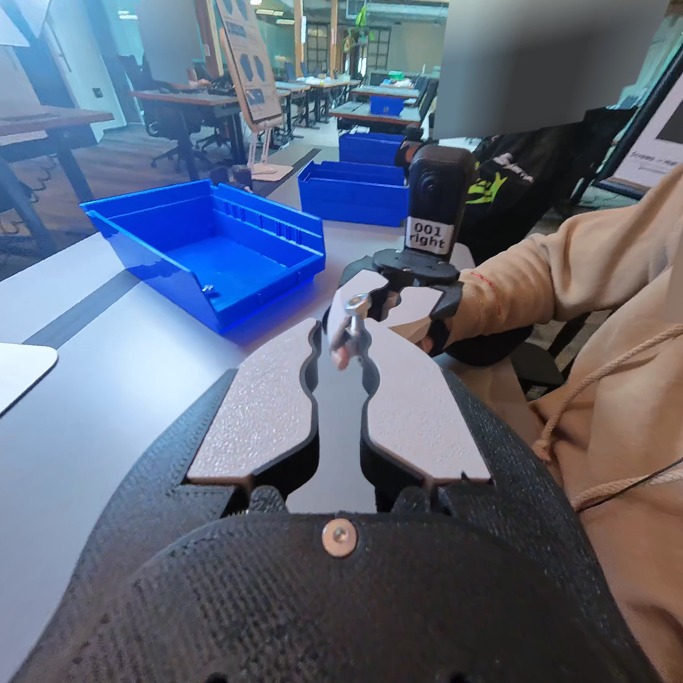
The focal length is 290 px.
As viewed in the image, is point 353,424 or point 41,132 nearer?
point 353,424

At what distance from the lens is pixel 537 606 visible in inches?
1.67

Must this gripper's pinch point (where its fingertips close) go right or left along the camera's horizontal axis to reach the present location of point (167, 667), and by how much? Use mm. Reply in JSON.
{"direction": "left", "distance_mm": 22}

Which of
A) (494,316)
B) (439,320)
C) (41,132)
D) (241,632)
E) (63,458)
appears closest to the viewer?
(241,632)

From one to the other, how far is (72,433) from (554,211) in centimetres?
406.2

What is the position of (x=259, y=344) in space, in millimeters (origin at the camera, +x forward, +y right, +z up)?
(375, -108, -3)

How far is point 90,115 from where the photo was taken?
1.56 meters

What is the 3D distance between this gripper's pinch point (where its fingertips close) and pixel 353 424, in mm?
180

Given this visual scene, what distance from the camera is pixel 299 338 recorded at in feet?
0.36

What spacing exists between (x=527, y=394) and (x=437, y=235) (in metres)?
0.43

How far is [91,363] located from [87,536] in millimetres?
199

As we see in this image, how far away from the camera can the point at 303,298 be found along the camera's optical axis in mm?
455

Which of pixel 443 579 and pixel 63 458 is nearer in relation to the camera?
pixel 443 579

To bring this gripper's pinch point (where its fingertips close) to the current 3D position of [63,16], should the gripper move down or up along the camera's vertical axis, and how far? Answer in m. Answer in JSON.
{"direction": "up", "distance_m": 4.229}

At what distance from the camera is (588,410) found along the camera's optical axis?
275 millimetres

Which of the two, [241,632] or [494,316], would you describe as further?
[494,316]

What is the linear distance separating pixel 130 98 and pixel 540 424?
717.5 centimetres

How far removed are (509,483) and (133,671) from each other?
2.73 inches

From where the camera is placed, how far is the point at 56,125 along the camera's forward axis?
141.1 cm

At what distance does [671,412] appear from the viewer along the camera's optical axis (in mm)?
203

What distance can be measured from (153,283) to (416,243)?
0.39m

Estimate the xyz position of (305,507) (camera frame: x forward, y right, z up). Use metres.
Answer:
(0.238, -0.030, -0.138)

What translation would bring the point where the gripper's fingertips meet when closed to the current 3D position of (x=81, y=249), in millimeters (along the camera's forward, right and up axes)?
(380, -476, 159)

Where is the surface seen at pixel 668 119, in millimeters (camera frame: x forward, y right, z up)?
(487, 556, 378)

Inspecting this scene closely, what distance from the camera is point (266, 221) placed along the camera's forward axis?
0.50 meters

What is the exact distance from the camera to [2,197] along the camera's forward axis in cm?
149.1

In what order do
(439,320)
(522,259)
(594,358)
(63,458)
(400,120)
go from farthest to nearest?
(400,120) → (522,259) → (594,358) → (63,458) → (439,320)
